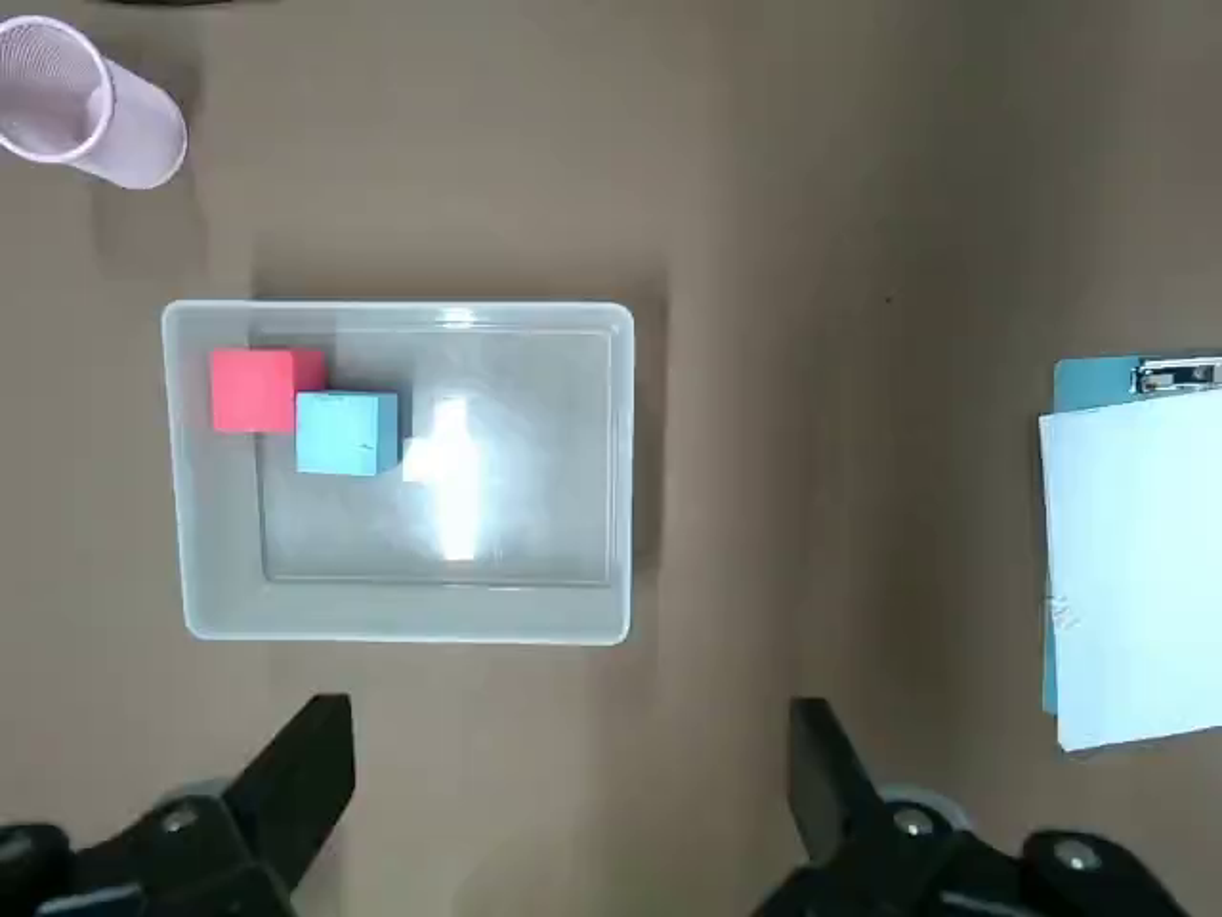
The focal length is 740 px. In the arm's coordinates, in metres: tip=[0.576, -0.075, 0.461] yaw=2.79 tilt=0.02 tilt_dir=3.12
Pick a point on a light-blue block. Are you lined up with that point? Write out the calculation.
Light-blue block: pixel (346, 428)
Where the gripper would land: (602, 463)
Gap right in the picture ≈ -0.189 m
Gap up in the picture ≈ 0.034 m
Picture right, in the arm's axes = (cos(yaw), sin(yaw)) = (cos(2.79), sin(2.79)) = (-0.939, 0.344)
Picture up, in the arm's axes = (-sin(yaw), cos(yaw)) = (-0.344, -0.939)
Move = gap right * picture right + gap up * picture up = -0.189 * (-0.939, 0.344) + 0.034 * (-0.344, -0.939) = (0.166, -0.097) m
Target = tip + move = (0.576, -0.075) + (0.166, -0.097) = (0.742, -0.172) m
Distance to move = sqrt(0.166^2 + (-0.097)^2) = 0.192 m
Lined up (within 0.02 m)? 0.192 >= 0.02, so no
